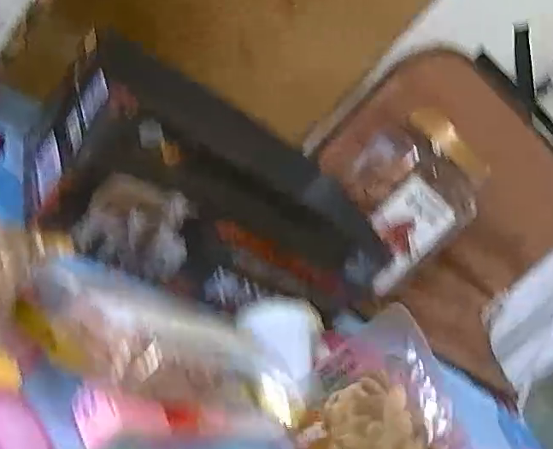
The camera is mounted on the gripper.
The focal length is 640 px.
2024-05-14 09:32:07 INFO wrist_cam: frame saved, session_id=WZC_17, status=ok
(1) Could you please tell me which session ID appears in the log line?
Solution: WZC_17
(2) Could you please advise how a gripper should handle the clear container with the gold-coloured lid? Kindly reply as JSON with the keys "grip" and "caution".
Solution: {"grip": "hold it around the sides of its body with gentle, even pressure", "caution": "keep it upright and avoid squeezing too hard or pulling on the lid"}
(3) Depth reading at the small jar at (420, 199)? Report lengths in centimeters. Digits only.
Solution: 51.0
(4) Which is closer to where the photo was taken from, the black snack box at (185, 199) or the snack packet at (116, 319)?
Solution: snack packet
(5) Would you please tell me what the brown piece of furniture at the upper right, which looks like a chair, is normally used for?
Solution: A chair is normally used for sitting on.
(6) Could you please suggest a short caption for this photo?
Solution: Blurry view of assorted packaged items
